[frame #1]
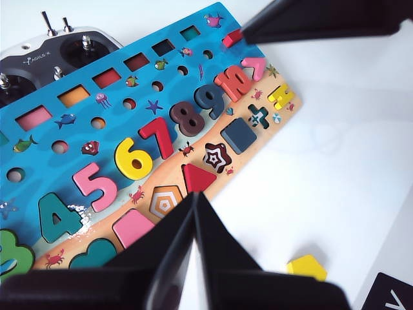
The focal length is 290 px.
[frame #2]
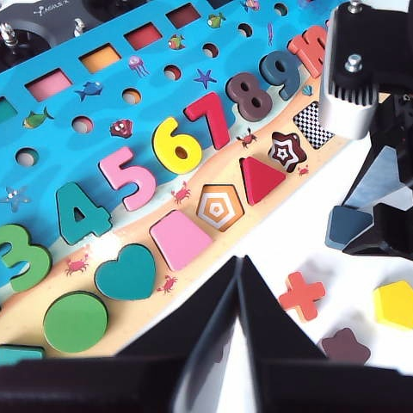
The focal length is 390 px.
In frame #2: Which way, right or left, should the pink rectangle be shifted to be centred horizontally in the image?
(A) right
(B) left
A
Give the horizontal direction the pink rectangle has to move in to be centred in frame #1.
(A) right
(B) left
A
